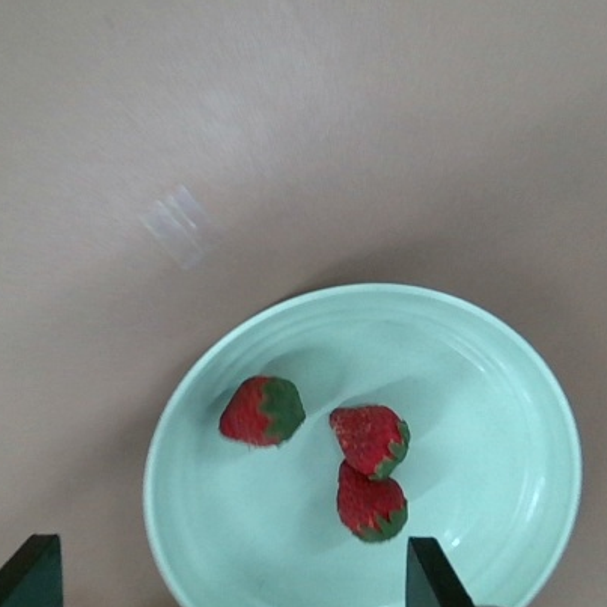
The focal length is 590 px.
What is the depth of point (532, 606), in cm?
30.9
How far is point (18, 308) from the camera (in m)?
0.261
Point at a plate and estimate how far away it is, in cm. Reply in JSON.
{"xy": [238, 541], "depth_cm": 28.2}
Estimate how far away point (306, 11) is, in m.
0.239
